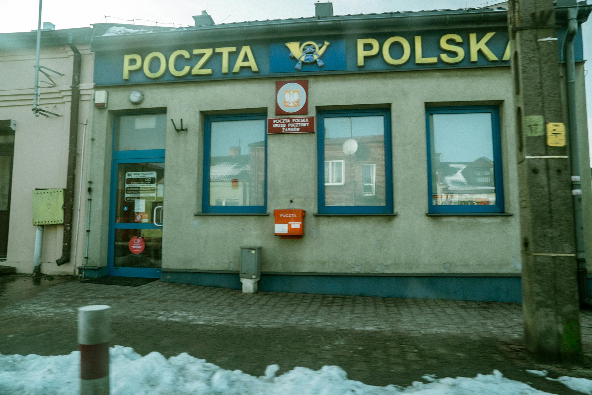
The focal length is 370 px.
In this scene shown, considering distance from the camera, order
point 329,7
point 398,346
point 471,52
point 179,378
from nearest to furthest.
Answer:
1. point 179,378
2. point 398,346
3. point 471,52
4. point 329,7

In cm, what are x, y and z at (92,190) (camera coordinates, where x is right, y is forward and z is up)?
(-413, 759, 15)

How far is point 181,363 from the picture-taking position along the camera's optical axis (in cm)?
351

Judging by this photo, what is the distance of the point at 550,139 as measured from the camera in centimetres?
360

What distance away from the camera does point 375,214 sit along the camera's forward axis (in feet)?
21.8

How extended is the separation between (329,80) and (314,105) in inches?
21.2

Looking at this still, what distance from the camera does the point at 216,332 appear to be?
4.52 meters

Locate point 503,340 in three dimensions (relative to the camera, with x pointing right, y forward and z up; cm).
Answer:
(238, 429, -164)

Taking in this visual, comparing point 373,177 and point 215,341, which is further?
point 373,177

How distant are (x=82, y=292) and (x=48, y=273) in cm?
192

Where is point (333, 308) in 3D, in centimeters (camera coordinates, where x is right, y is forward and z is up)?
(58, 579, -171)

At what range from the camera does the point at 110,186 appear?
25.6ft

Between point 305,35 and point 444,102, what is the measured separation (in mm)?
2866

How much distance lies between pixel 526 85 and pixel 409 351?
2.96m

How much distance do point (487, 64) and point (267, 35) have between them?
4054mm

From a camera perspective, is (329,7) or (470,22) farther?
(329,7)

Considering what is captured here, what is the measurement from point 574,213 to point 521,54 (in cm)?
376

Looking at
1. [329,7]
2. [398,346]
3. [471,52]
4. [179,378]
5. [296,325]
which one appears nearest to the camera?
[179,378]

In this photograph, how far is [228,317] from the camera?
5.20m

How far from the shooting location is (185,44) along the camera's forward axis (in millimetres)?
7395

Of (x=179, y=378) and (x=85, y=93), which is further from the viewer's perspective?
(x=85, y=93)

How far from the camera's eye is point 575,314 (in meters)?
3.46

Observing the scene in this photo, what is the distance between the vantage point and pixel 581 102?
6480 mm
